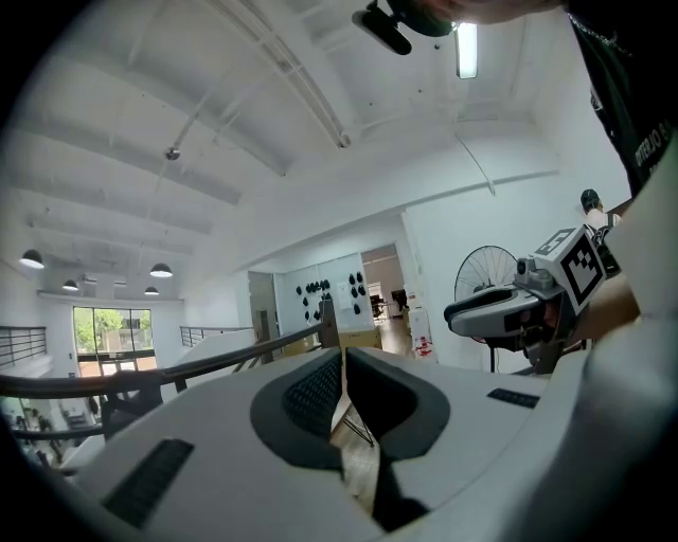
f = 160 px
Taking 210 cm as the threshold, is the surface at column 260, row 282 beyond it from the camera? Yes.
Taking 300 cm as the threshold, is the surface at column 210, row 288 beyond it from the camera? Yes.
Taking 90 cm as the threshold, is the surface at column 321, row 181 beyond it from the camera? Yes.
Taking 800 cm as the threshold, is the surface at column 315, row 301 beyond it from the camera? No.
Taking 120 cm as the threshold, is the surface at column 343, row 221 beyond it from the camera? Yes.
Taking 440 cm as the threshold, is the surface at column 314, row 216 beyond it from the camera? No.
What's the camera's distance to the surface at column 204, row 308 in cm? 374
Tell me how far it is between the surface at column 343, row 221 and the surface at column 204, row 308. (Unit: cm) 467
